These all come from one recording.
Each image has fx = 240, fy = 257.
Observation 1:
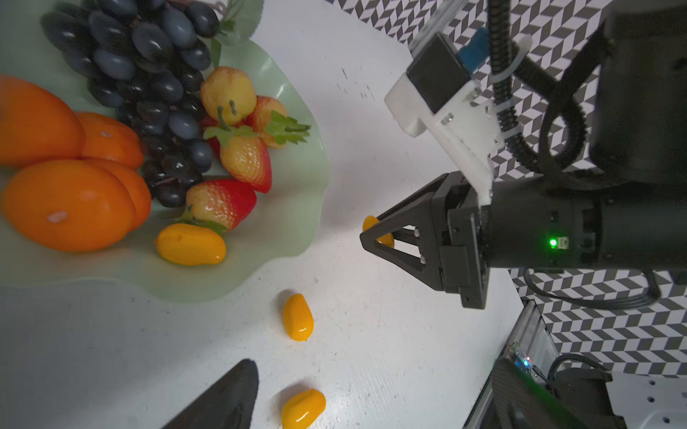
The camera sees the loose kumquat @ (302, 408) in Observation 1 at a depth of 19.5 cm.
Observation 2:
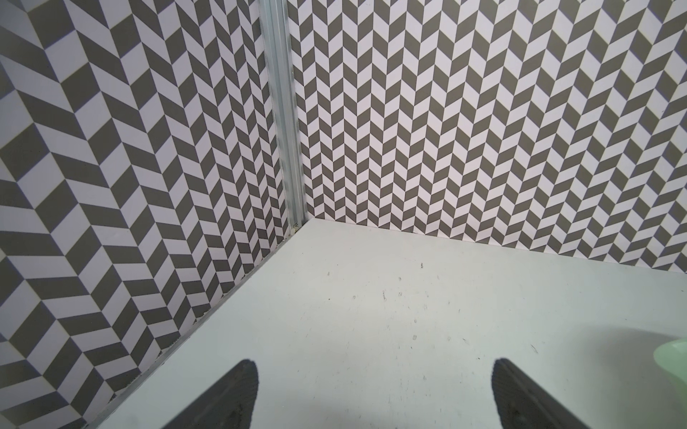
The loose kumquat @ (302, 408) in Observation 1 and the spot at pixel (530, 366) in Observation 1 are 45.6 cm apart.
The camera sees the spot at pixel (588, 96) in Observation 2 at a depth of 35.7 cm.
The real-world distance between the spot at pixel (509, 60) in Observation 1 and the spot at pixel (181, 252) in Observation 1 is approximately 21.4 cm.
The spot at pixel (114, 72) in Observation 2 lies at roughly 22.6 cm from the camera.
